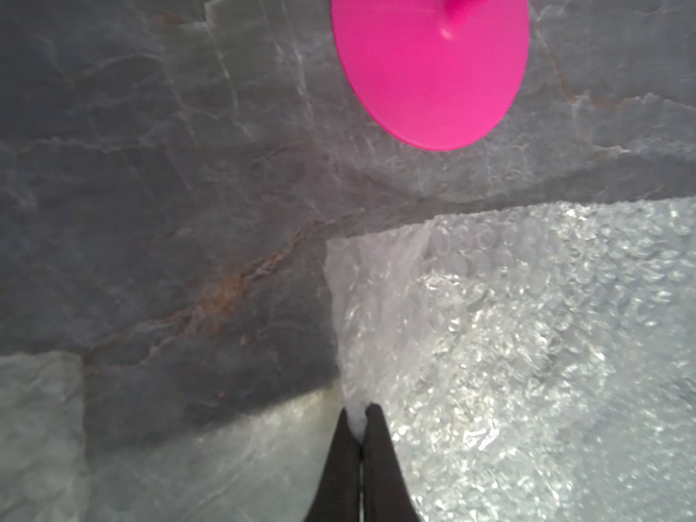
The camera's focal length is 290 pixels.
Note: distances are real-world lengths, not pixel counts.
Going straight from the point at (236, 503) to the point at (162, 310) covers 0.072 m.
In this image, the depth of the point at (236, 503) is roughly 0.108 m.
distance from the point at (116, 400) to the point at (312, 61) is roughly 0.113 m
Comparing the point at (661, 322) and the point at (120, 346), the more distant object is the point at (661, 322).
